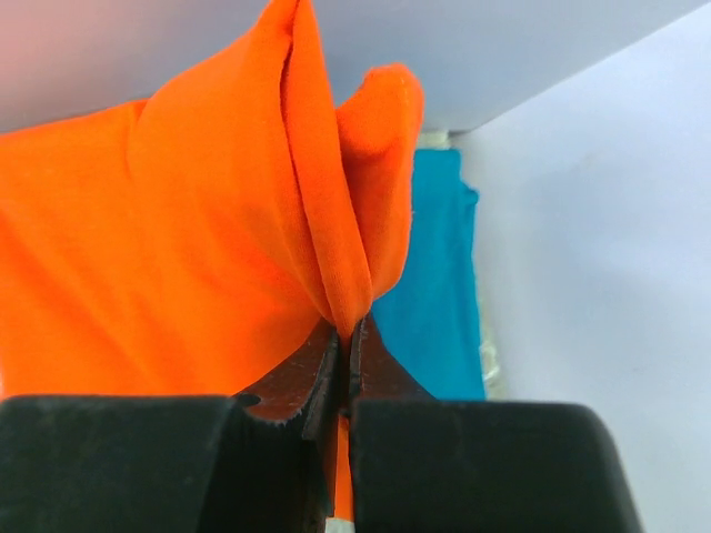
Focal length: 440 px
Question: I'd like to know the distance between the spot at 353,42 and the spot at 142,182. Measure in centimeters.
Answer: 11.3 centimeters

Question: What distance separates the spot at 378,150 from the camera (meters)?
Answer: 0.128 meters

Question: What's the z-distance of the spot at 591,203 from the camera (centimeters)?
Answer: 31.5 centimeters

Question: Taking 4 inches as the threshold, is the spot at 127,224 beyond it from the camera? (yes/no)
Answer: yes

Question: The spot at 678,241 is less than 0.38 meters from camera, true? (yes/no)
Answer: yes

